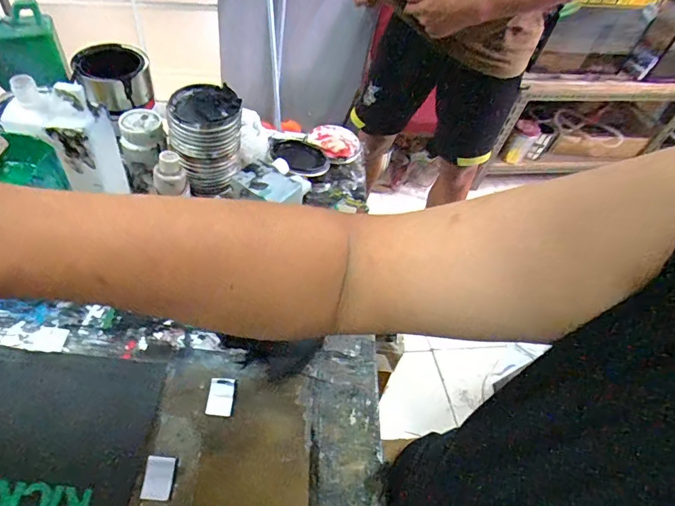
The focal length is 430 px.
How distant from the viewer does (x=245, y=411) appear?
478 mm

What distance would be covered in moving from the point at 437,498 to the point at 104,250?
0.40 metres

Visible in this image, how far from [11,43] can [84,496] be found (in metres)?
0.57

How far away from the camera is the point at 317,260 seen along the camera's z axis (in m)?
0.28

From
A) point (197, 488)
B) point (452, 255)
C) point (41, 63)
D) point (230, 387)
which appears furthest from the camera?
point (41, 63)

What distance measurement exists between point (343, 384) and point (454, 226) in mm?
311

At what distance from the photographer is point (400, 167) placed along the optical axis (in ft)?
6.70

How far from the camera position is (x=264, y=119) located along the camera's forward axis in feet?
6.96

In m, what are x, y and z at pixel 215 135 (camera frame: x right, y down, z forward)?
(-0.173, -0.165, 0.588)

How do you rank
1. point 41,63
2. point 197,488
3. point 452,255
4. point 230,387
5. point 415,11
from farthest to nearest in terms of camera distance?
point 415,11, point 41,63, point 230,387, point 197,488, point 452,255

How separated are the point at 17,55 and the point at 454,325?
2.157 ft

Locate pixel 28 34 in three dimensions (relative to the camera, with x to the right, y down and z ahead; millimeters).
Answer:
(-420, -297, 540)

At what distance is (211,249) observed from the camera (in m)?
0.23

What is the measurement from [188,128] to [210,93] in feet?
0.23

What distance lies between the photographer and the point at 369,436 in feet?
1.59

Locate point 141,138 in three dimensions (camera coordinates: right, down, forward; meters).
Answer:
(-0.283, -0.166, 0.592)

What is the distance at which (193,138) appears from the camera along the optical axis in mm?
577

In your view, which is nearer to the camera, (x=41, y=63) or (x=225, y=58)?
(x=41, y=63)

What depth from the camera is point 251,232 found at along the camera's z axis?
9.92 inches

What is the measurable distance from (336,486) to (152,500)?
0.18 meters

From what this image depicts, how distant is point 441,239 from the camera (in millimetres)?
276

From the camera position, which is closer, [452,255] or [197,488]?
[452,255]

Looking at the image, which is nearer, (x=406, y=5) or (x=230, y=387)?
(x=230, y=387)
